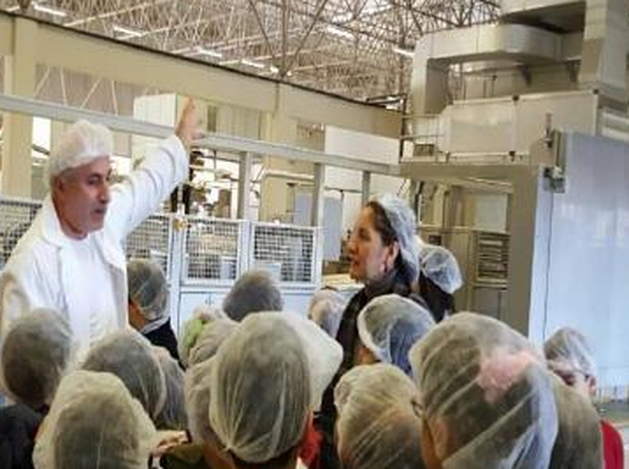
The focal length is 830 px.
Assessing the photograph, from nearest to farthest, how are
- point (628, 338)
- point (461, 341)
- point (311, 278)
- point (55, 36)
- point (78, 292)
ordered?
point (461, 341), point (78, 292), point (311, 278), point (628, 338), point (55, 36)

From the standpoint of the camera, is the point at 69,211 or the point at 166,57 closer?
the point at 69,211

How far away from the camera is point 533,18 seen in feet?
22.6

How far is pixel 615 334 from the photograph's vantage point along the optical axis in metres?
6.05

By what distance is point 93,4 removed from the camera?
1660cm

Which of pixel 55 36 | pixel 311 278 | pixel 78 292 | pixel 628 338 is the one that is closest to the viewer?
pixel 78 292

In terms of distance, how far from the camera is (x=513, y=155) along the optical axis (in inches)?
243

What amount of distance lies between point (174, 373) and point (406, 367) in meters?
0.62

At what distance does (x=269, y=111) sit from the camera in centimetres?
1154

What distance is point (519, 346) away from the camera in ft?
4.03

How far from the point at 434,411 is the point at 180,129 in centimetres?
199

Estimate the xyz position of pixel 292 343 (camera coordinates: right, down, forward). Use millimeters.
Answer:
(-34, 169, 1284)

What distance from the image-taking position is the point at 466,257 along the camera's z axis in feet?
19.9

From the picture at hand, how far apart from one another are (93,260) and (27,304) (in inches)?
12.5

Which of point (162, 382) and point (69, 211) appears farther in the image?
point (69, 211)

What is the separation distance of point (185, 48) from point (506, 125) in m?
12.4

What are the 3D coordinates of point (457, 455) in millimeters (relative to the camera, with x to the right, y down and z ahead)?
(193, 299, 1121)

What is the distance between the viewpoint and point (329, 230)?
287 inches

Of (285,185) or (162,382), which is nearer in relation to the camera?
(162,382)

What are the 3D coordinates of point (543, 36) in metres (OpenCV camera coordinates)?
(1.79, -1.55, 6.70)

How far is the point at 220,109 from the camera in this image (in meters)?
14.9

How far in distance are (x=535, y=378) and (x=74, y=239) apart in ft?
5.70

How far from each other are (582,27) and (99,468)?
252 inches
